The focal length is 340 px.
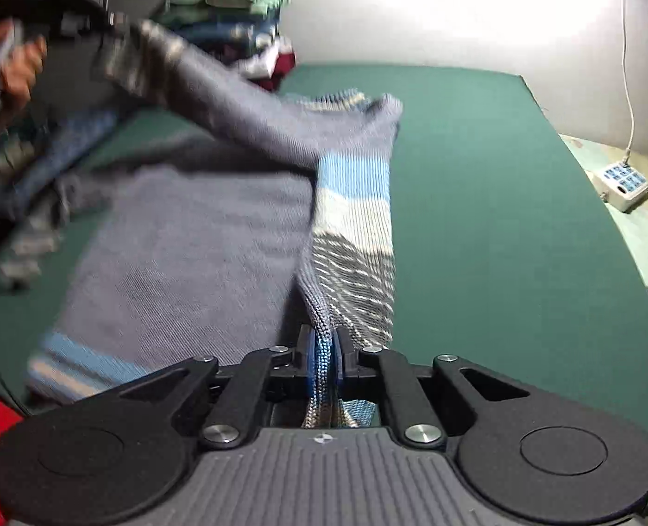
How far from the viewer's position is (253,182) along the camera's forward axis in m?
0.341

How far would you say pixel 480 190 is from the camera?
32.7 cm

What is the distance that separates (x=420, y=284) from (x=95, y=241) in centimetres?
31.5

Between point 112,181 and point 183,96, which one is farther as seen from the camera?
point 112,181

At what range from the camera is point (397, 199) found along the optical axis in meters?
0.322

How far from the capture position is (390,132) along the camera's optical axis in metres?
0.391

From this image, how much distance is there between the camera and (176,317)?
0.764 ft

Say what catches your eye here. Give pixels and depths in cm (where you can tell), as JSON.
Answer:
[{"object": "white power strip", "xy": [621, 182]}, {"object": "grey sweater", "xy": [197, 235], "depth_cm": 28.5}, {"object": "green table", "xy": [488, 207], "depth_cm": 30.7}]

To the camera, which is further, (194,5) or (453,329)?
(194,5)

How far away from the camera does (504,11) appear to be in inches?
20.22

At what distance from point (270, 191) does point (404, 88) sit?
380mm

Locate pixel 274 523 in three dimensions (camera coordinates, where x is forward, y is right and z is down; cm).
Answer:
(3.9, -0.7, 3.7)

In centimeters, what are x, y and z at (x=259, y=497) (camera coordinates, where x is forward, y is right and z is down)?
(4.4, -1.0, 3.7)

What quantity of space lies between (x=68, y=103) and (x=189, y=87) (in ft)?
2.919

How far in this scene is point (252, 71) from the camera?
52.8 centimetres

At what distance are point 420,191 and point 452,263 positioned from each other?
9.9 cm

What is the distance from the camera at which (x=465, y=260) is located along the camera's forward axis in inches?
10.40

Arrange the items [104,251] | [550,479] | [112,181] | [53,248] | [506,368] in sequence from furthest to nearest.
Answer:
[112,181] > [53,248] > [104,251] > [506,368] > [550,479]
